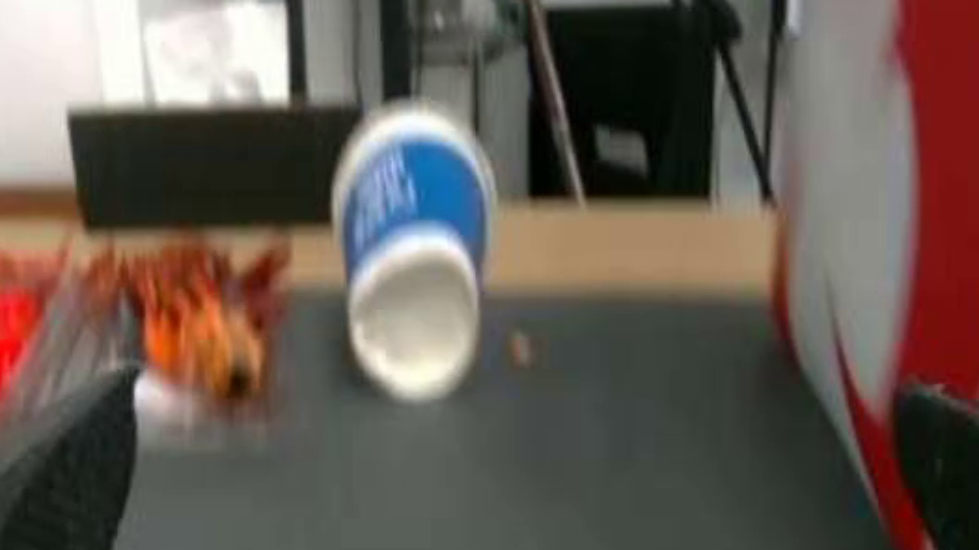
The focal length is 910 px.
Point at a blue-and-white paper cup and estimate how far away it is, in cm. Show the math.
Pixel: (414, 192)
Edge pixels: (344, 251), (485, 251)
Size in pixels = 485 - 344 = 141 px
True size ≈ 6.9 cm
Distance = focal length * true size / size in pixels = 910 * 6.9 / 141 = 44.5 cm
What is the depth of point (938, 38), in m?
0.233
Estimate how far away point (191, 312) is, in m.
0.473
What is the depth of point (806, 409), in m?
0.382
